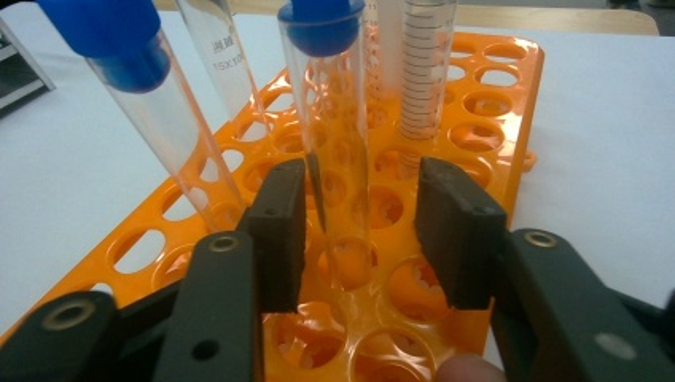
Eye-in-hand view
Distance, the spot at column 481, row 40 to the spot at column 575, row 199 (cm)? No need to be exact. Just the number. 9
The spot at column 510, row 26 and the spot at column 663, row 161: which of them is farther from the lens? spot at column 510, row 26
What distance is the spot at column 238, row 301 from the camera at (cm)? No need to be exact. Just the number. 5
